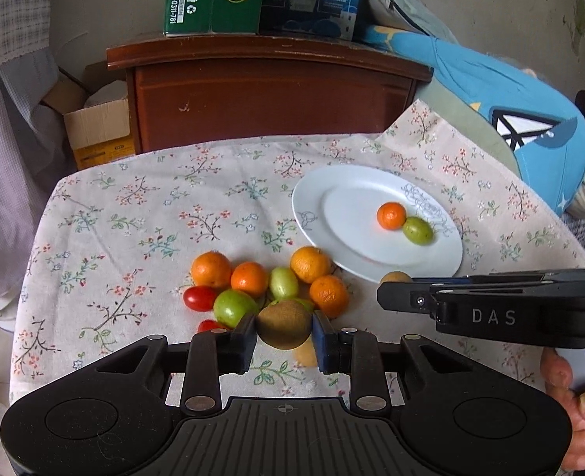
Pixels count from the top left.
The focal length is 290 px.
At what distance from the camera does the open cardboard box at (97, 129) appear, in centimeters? 39.9 cm
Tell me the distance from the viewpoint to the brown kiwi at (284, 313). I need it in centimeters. 14.4 cm
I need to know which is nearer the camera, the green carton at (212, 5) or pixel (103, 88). the green carton at (212, 5)
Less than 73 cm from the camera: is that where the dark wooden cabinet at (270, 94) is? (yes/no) yes
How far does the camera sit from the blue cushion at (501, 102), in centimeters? 30.5 cm
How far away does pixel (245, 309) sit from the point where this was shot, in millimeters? 199 mm
